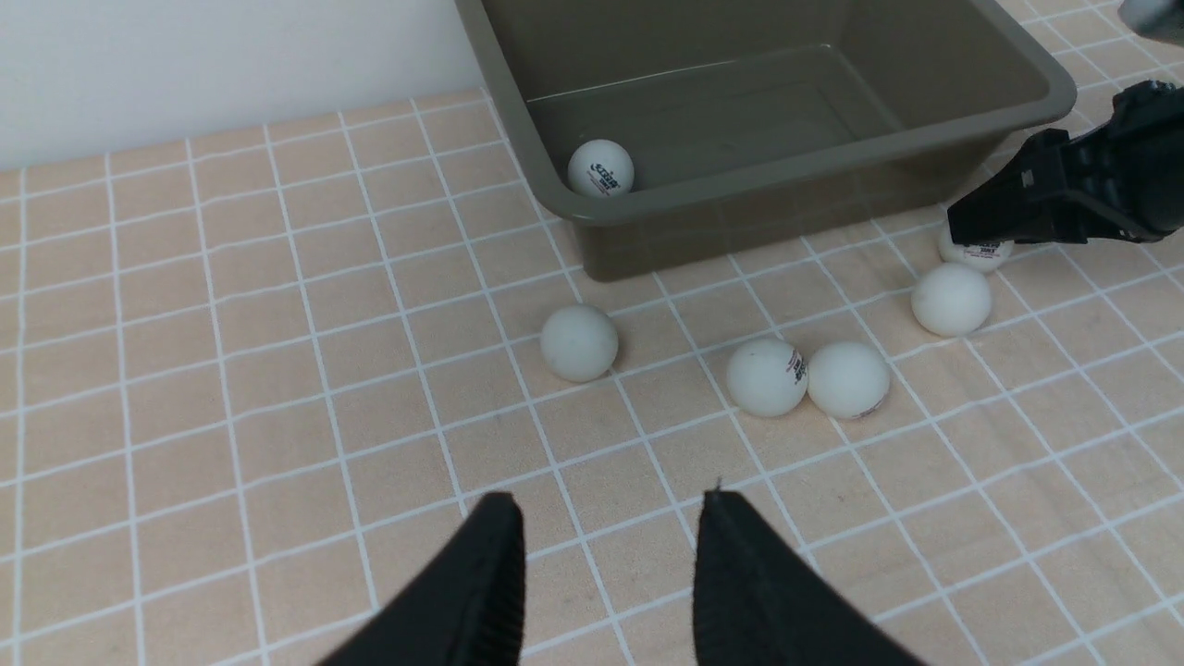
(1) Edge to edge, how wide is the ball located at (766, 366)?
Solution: 3.9 cm.
